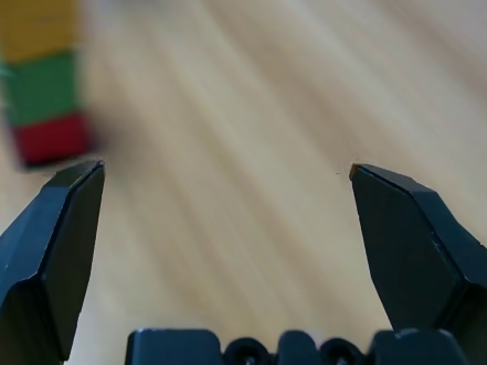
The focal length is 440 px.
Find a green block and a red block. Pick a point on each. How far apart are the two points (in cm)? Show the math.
Green block: at (36, 89), depth ≈ 21.0 cm
Red block: at (59, 139), depth ≈ 24.4 cm
Gap in the image plane ≈ 2.3 cm
Depth gap = 24.4 - 21.0 = 3.4 cm
Straight-line distance = √(gap in the image plane² + depth gap²) = √(2.3² + 3.4²) = 4.1 cm
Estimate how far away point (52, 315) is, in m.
0.084
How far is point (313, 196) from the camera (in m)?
0.266
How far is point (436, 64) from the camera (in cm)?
37.1
